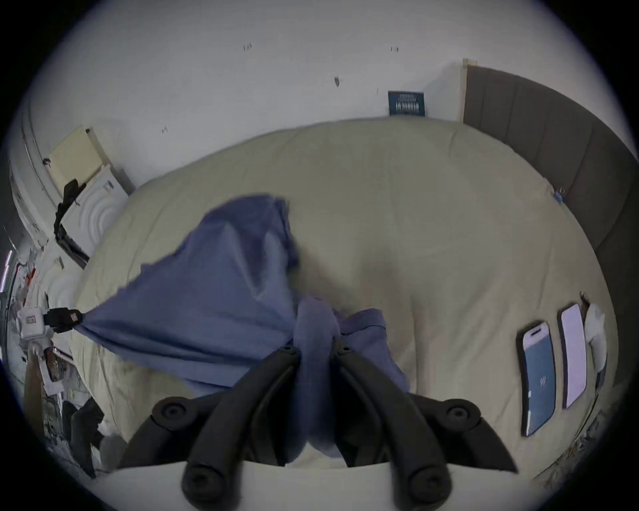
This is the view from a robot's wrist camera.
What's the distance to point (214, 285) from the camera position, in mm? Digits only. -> 231
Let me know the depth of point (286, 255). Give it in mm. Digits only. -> 244
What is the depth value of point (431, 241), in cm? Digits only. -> 23.2
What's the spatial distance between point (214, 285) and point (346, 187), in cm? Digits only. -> 27.7
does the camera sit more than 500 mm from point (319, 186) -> no
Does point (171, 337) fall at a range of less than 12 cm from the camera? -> no
